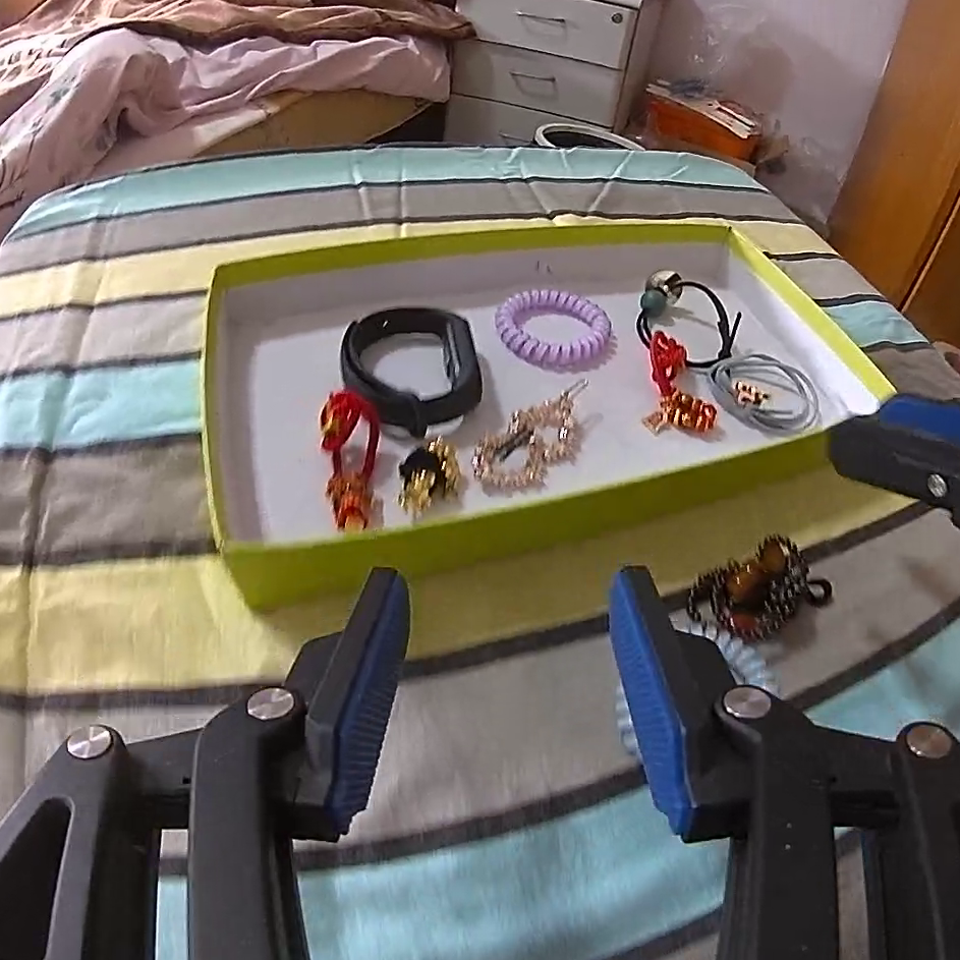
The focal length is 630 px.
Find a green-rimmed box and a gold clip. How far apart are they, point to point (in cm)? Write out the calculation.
Green-rimmed box: at (482, 537), depth ~ 18.4 cm
Gold clip: at (522, 458), depth ~ 23.1 cm
Offset across the image ~ 2.4 cm
Depth offset = 23.1 - 18.4 = 4.7 cm
Straight-line distance = sqrt(offset across the image**2 + depth offset**2) = sqrt(2.4**2 + 4.7**2) = 5.3 cm
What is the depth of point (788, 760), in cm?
6.4
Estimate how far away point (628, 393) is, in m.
0.27
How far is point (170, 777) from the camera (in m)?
0.06
